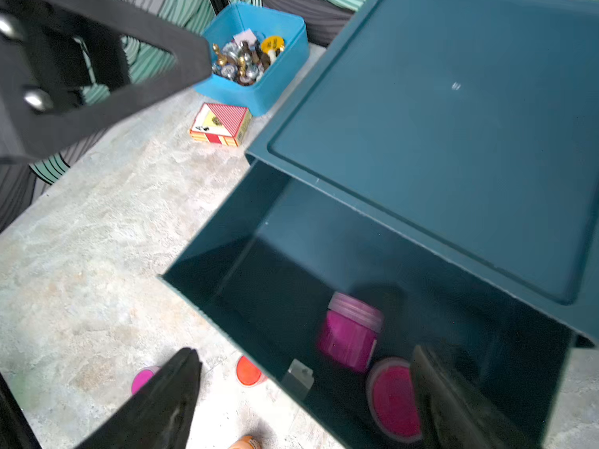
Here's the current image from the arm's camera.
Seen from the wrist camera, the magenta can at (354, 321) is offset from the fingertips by 0.03 metres to the right.
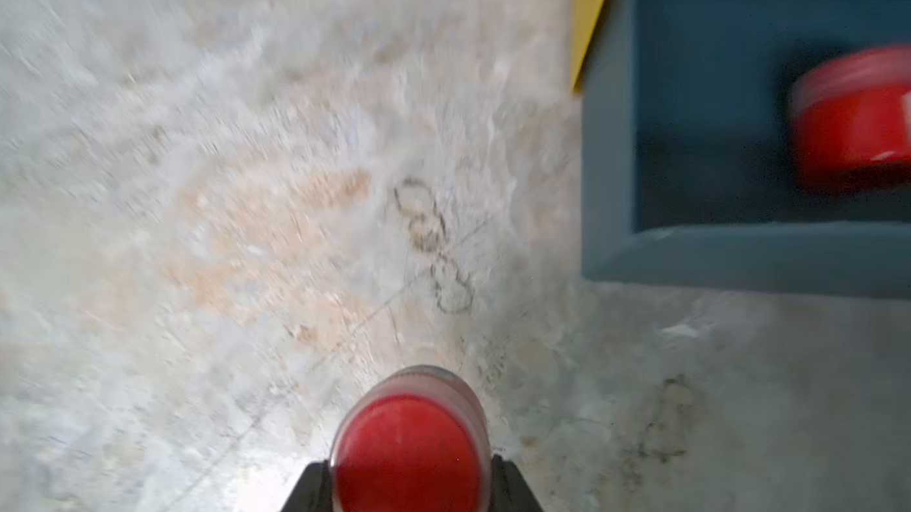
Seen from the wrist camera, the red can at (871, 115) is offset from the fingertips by 0.14 metres to the right.
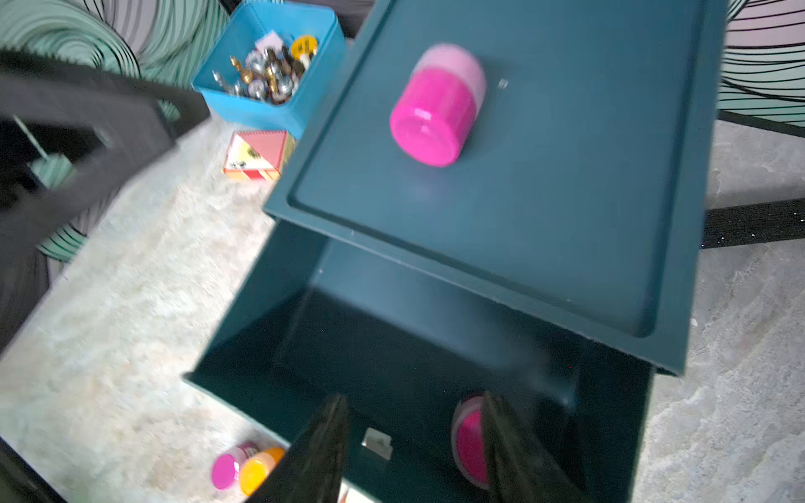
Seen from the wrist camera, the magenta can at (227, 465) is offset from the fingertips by 0.19 metres to the left.
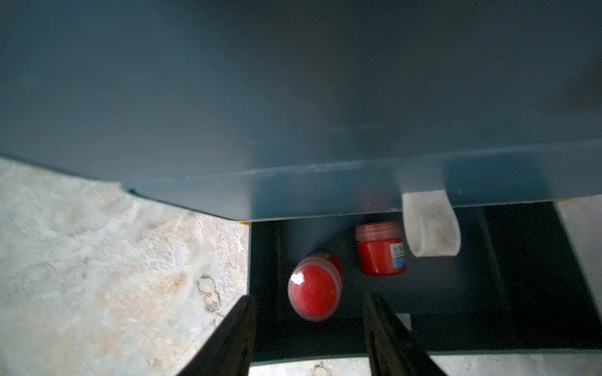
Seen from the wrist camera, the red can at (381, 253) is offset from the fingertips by 0.05 metres to the right.
